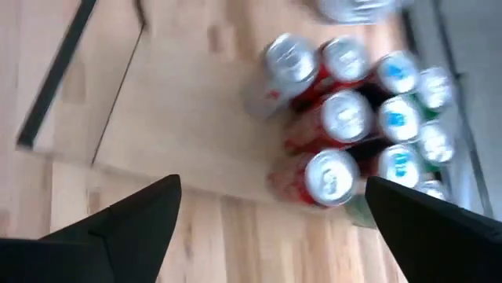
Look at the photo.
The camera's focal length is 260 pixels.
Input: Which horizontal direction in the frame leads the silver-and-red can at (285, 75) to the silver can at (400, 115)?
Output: right
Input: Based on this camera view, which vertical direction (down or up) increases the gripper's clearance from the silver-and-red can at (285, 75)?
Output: down
